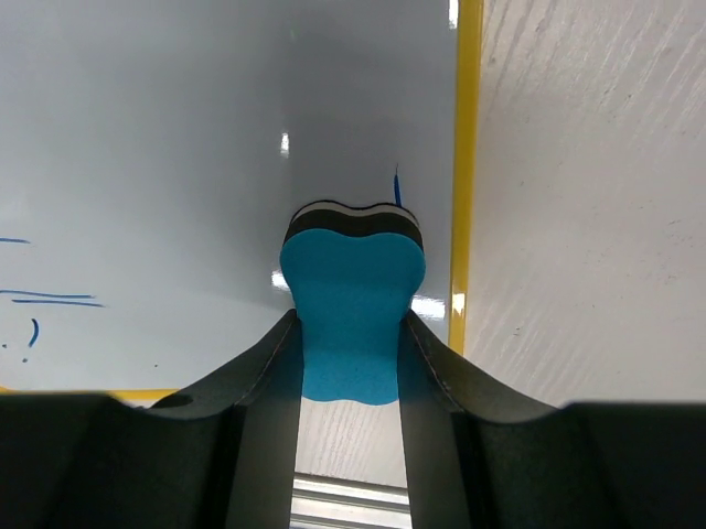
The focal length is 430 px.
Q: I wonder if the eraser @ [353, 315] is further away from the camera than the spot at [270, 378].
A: yes
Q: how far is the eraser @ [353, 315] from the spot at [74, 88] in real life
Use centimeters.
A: 10.0
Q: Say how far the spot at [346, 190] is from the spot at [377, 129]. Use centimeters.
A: 2.0
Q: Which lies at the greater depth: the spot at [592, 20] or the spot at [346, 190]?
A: spot at [346, 190]
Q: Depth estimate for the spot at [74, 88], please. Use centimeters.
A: 11.5
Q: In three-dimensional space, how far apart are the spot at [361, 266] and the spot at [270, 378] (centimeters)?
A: 4.6
